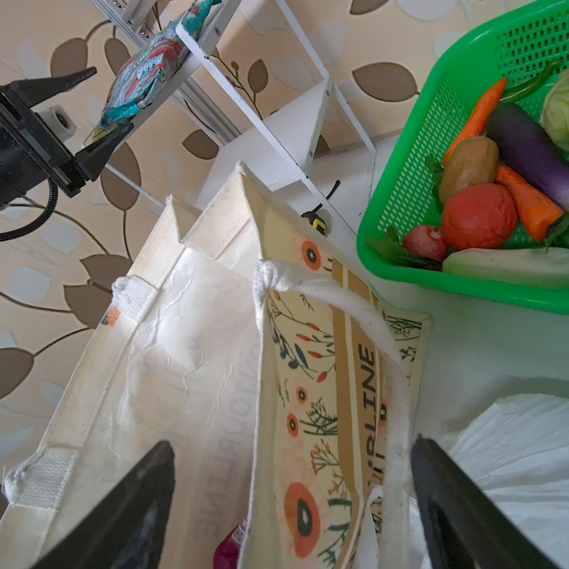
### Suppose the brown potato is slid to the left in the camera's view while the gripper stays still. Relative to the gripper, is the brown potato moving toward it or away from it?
toward it

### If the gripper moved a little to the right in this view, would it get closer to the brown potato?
yes

